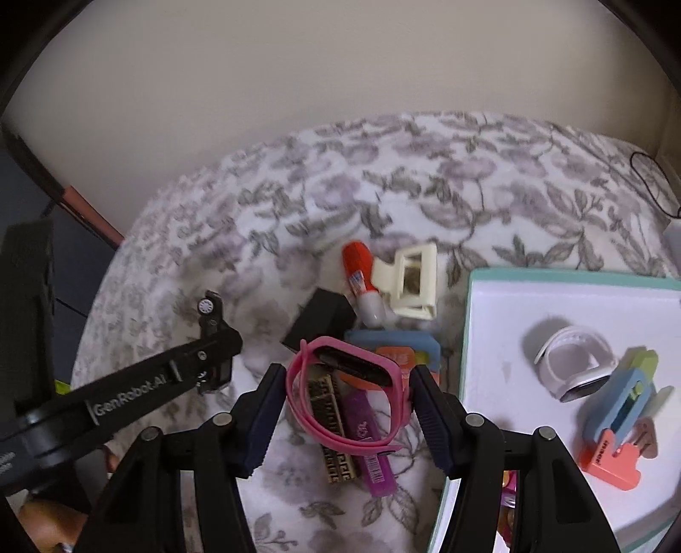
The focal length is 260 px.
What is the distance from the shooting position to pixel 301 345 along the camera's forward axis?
0.124 meters

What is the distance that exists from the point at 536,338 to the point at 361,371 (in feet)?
0.445

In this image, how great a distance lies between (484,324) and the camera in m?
0.172

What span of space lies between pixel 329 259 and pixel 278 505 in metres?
0.228

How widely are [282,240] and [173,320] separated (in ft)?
0.617

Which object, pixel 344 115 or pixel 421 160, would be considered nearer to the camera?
pixel 421 160

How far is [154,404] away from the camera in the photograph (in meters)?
0.069

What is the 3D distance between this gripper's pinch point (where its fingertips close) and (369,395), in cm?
6.5

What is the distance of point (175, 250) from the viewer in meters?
0.377

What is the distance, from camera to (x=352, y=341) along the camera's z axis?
184mm

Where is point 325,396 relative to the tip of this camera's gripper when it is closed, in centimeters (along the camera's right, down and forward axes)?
(-1.5, 3.3, 4.8)

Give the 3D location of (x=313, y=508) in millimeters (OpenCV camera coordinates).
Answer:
(-24, 160, 152)

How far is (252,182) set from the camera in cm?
37.6

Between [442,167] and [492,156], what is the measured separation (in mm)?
70

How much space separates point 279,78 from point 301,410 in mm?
507

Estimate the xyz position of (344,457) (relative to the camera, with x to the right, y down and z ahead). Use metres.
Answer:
(0.000, 0.107, 0.154)

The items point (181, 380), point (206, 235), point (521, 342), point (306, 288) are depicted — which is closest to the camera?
point (181, 380)

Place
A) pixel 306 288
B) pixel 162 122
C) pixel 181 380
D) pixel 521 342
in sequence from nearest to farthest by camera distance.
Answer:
1. pixel 181 380
2. pixel 521 342
3. pixel 306 288
4. pixel 162 122

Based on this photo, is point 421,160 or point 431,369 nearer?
point 431,369

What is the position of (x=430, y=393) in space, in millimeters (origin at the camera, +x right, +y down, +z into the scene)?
(32, 35, 90)

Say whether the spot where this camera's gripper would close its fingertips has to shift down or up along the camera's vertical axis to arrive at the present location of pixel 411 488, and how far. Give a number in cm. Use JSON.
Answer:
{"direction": "down", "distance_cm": 9.3}

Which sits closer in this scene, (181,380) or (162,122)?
(181,380)

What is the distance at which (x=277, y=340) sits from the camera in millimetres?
228

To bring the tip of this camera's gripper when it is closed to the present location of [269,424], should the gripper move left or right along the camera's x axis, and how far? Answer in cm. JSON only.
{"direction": "left", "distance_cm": 2.9}

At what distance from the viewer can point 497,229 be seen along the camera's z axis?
0.642ft

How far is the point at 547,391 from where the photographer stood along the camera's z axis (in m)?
0.134

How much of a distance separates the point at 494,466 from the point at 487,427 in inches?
0.70
